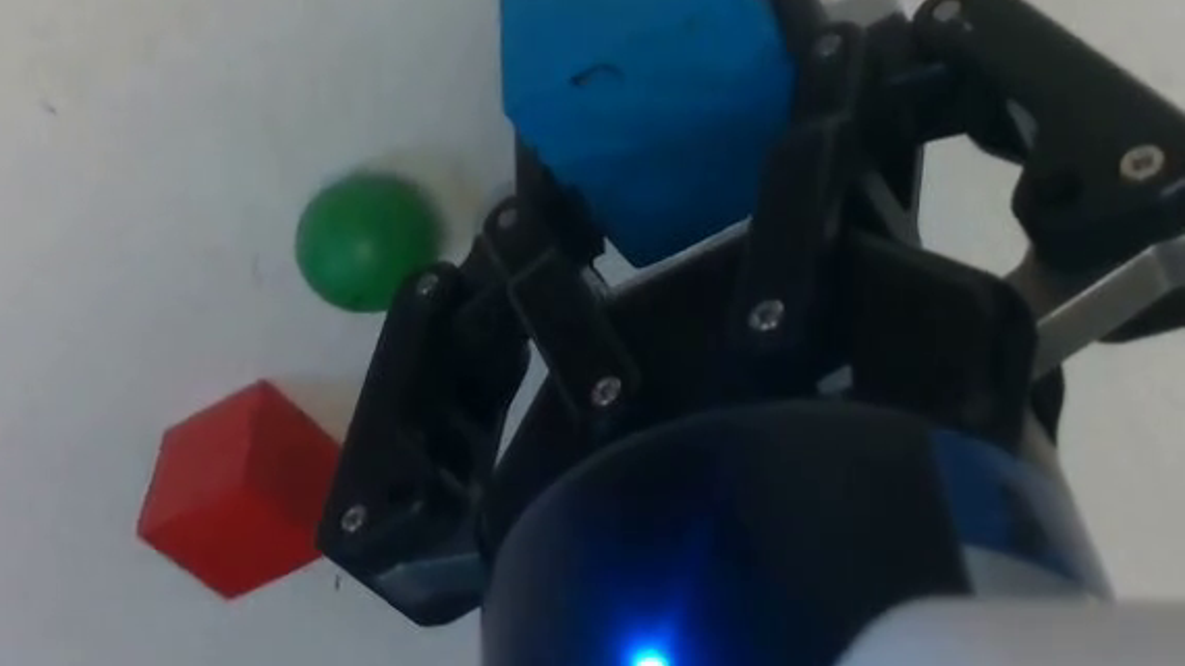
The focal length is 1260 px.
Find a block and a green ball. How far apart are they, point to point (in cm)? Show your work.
Block: at (241, 478), depth ≈ 42.7 cm
Green ball: at (370, 229), depth ≈ 37.6 cm
Gap in the image plane ≈ 9.7 cm
Depth gap = 42.7 − 37.6 = 5.1 cm
Total distance = √(gap in the image plane² + depth gap²) = √(9.7² + 5.1²) = 11.0 cm
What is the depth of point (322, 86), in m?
0.38
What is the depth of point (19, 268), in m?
0.43
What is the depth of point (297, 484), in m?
0.45
